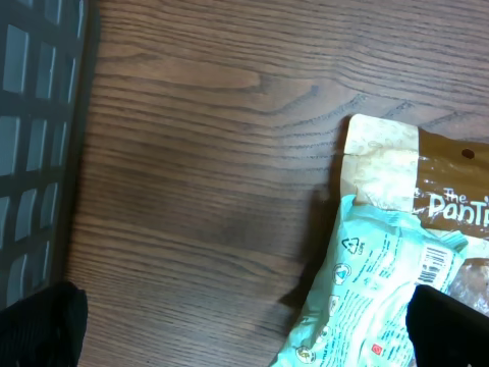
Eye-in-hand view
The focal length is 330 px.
Projected onto the approach axis, the distance from the fingertips to the teal packet comes to 7.4 cm.
The side offset from the fingertips to the teal packet works out to 8.1 cm right.
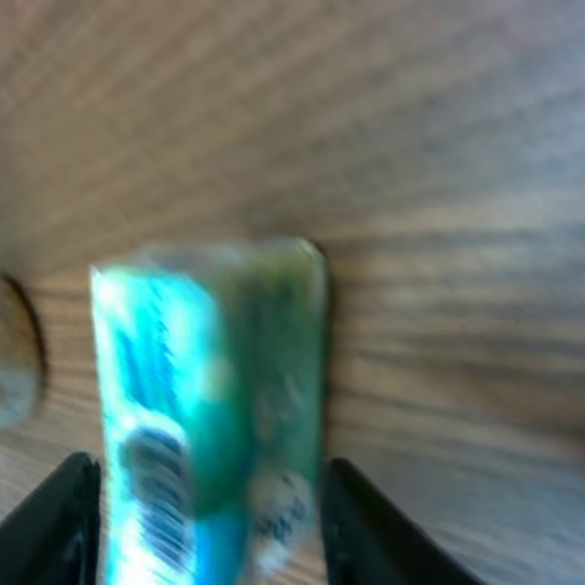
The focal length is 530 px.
Projected onto the approach axis, the distance from the fingertips to the teal packet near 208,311 comes to 0.6 cm.
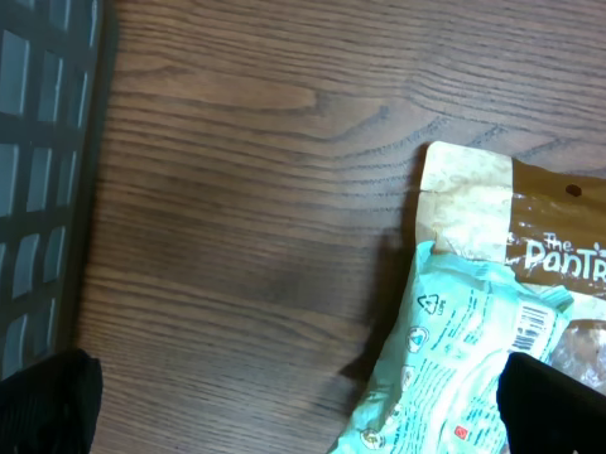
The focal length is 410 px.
Projected onto the approach axis, the distance from the fingertips to the PanTree pouch near 587,233 comes to 10.4 cm.
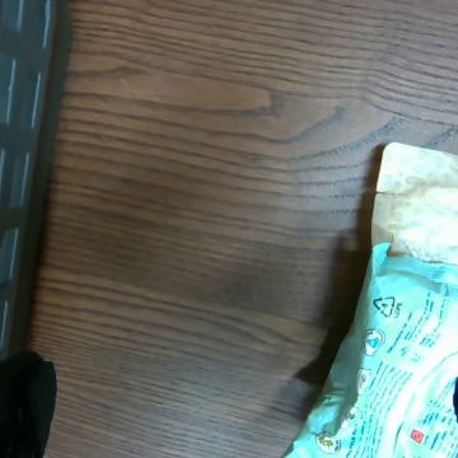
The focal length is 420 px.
Projected onto the approach axis, the distance from the fingertips to the teal packet comes to 7.4 cm.
